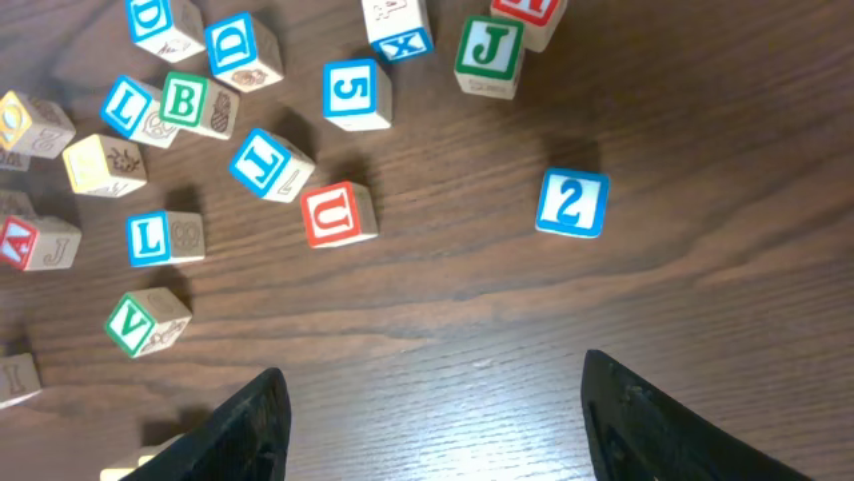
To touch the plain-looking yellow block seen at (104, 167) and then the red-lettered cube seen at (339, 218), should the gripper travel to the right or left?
right
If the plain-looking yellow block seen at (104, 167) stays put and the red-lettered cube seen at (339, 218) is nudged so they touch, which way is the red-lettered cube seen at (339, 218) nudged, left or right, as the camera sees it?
left
